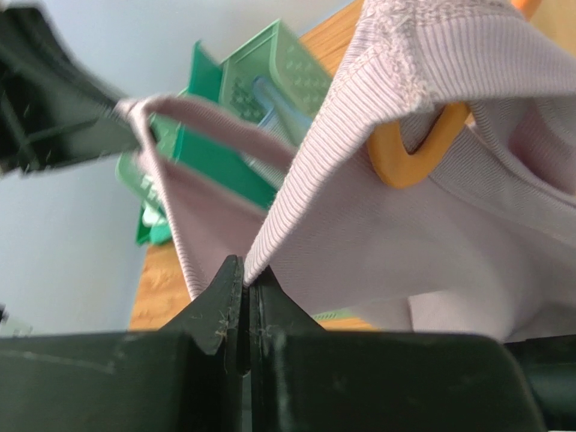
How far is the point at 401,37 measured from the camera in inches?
3.89

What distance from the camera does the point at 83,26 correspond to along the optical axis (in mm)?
908

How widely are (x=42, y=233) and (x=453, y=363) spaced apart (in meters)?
1.011

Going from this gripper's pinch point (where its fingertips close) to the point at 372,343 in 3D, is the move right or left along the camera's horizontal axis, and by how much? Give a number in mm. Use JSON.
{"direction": "right", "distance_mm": 23}

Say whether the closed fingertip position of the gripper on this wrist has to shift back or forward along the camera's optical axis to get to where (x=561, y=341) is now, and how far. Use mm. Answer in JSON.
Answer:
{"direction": "forward", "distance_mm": 124}

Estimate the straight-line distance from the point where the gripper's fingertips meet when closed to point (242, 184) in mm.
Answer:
282

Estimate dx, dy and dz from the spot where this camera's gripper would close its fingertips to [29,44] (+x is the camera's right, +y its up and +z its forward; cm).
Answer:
(-14.1, 12.1, 6.9)

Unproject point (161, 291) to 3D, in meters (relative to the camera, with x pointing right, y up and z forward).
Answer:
(-0.293, -0.175, 0.868)

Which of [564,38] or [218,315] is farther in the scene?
[564,38]

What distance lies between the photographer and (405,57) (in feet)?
0.320

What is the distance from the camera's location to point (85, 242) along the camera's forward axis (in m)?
0.931

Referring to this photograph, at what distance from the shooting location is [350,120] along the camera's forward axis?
9.9 cm

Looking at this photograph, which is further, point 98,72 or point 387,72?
point 98,72

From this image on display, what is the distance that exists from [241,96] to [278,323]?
42.8 cm

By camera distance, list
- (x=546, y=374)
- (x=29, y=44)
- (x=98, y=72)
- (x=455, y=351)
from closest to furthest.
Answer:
(x=455, y=351), (x=29, y=44), (x=546, y=374), (x=98, y=72)

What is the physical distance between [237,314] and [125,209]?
1.062m

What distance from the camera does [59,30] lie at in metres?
0.921

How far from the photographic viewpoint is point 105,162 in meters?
1.034

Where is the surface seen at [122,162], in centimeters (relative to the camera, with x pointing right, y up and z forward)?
(-26.1, 8.5, 58.6)

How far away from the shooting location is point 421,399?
0.032 meters

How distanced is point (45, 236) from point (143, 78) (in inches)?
19.97

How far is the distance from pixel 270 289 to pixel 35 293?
3.005 feet

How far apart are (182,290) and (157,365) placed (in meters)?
0.831

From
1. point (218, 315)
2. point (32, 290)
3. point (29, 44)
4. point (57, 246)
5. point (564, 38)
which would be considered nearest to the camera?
point (218, 315)

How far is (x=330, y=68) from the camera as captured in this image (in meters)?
0.787

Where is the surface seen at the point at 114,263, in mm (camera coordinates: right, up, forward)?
(-458, -124, 978)

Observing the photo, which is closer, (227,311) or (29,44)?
(227,311)
